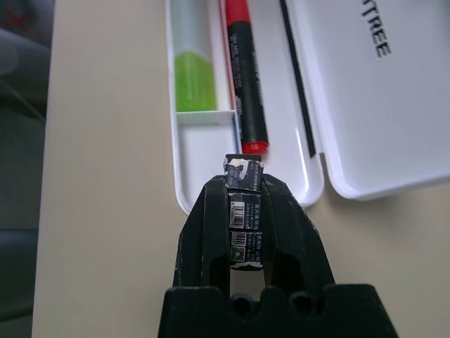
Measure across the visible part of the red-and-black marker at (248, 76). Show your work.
True size ≈ 1.6 cm
Edges: (233, 79), (258, 75)
Size in the image = √((258 - 233)² + (79 - 75)²) = 25 px
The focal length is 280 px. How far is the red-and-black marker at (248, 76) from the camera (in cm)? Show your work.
Depth = focal length × true size / size in the image = 280 × 1.6 / 25 = 17.9 cm
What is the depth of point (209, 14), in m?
0.203
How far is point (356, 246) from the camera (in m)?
0.171
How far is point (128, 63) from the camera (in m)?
0.185
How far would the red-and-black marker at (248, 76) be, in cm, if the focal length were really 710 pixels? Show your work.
Depth = focal length × true size / size in the image = 710 × 1.6 / 25 = 45.4 cm
